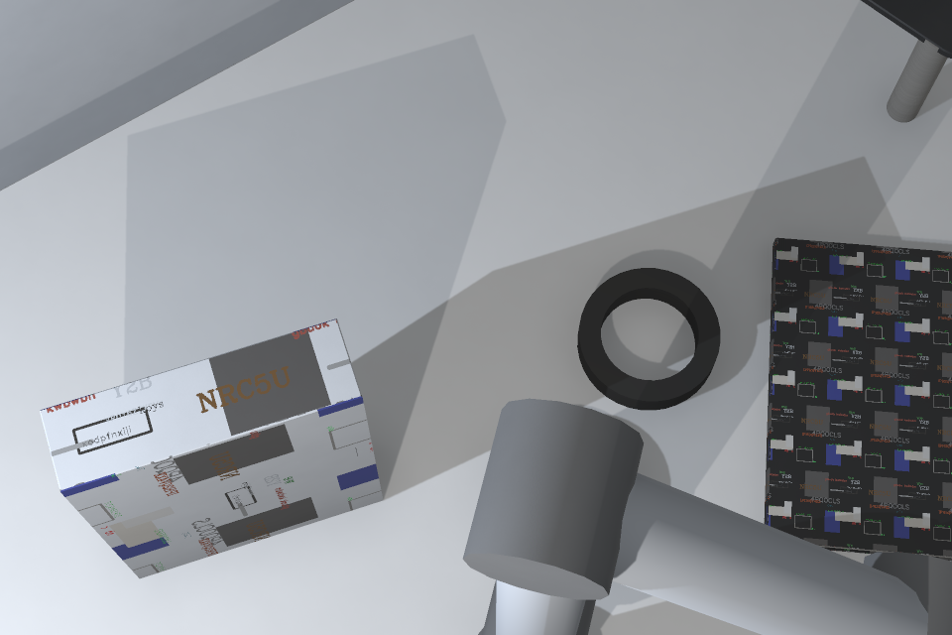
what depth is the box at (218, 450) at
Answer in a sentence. Seen from the camera, the box at (218, 450) lies at a depth of 1.08 m.
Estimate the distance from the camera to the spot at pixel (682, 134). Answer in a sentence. By my estimate, the spot at pixel (682, 134) is 1.43 m from the camera.
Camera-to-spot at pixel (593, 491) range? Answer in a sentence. The camera is separated from the spot at pixel (593, 491) by 0.75 m.
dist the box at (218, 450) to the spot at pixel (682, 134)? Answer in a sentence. distance from the box at (218, 450) to the spot at pixel (682, 134) is roughly 0.54 m
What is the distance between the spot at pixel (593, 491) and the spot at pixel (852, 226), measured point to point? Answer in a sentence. In the real scene, the spot at pixel (593, 491) and the spot at pixel (852, 226) are separated by 0.71 m, point to point.
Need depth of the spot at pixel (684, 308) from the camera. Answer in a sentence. Looking through the camera, the spot at pixel (684, 308) is about 1.36 m away.
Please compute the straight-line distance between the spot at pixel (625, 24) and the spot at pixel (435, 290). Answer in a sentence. The spot at pixel (435, 290) lies at a distance from the spot at pixel (625, 24) of about 0.29 m.
